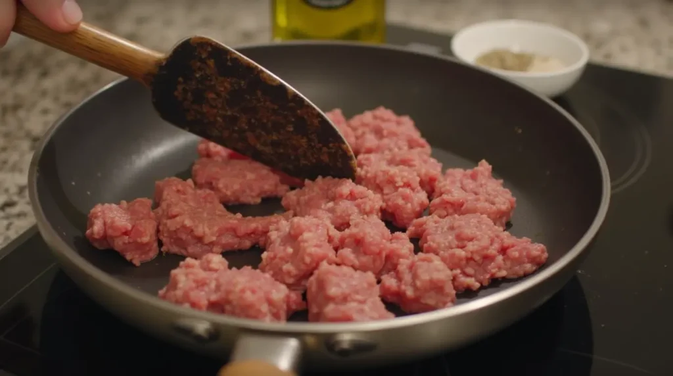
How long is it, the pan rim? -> 238 mm
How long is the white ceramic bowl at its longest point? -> 89 mm
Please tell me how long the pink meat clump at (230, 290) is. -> 63 mm
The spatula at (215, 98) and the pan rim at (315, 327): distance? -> 167 mm
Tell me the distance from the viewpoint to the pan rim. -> 418 mm
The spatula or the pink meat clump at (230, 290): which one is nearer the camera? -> The pink meat clump
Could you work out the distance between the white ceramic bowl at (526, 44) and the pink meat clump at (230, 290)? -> 326 mm
